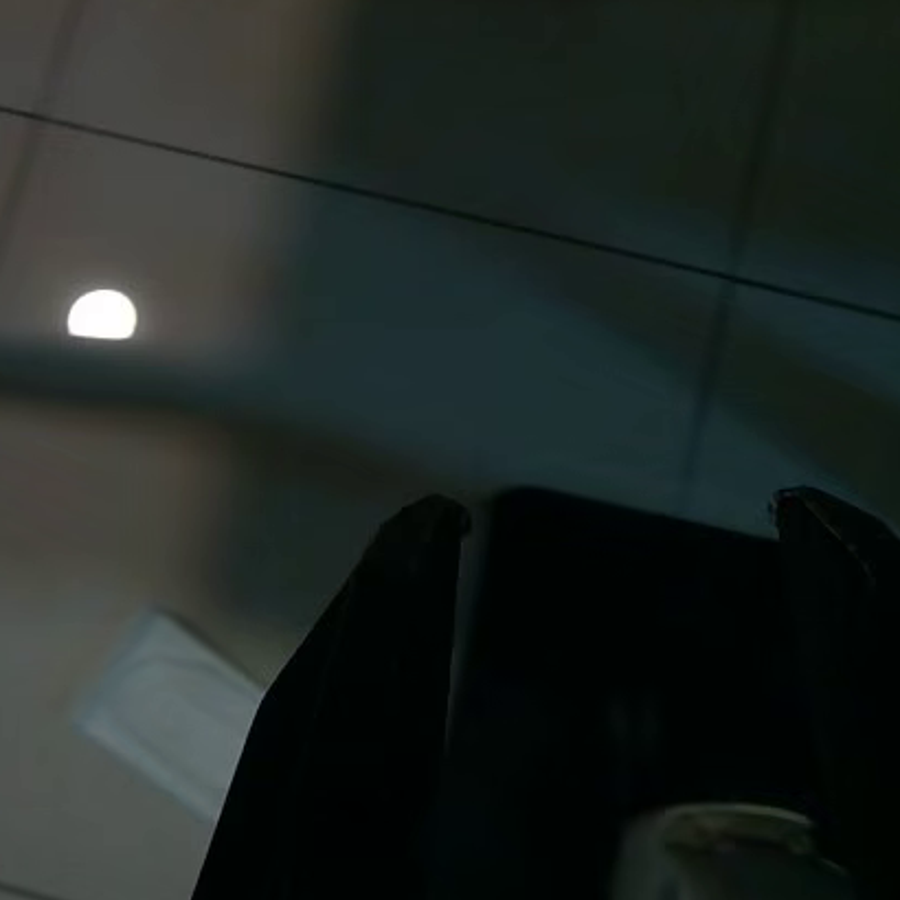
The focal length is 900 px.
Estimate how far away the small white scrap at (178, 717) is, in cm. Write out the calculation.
True size ≈ 9.9 cm
Edges: (140, 770), (221, 658)
Size in the image = √((221 - 140)² + (770 - 658)²) = 138 px
Depth = focal length × true size / size in the image = 900 × 9.9 / 138 = 64.6 cm
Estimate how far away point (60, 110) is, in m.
0.76
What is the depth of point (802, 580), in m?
0.10
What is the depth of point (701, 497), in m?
0.70
